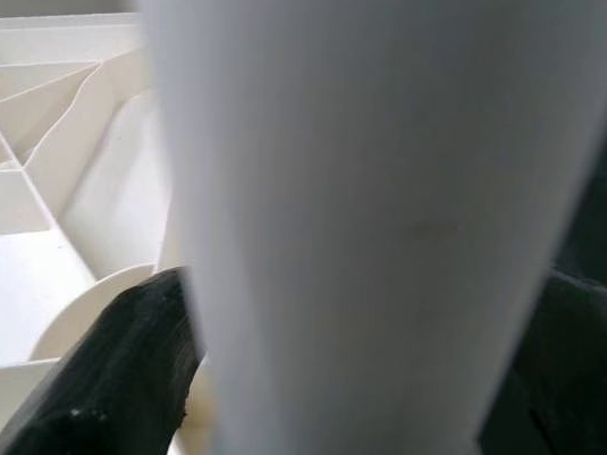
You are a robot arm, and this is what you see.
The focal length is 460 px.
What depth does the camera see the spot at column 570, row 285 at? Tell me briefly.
Roughly 0.072 m from the viewpoint.
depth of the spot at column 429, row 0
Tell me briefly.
Depth: 0.049 m.
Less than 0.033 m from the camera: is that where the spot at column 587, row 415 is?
No.
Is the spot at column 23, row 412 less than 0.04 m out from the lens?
No.
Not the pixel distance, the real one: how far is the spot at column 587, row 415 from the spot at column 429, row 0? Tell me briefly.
About 0.059 m apart.
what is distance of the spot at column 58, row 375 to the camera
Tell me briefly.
0.072 m or so.
